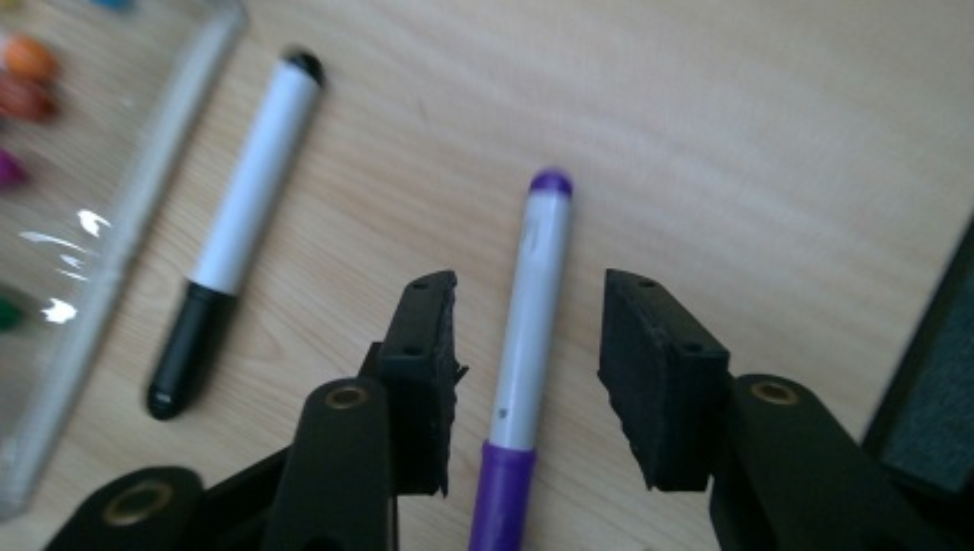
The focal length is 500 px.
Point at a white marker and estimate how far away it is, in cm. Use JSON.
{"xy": [214, 283], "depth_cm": 16.8}
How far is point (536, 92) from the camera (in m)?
0.179
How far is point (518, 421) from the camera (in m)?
0.156
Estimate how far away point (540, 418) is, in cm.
16.6
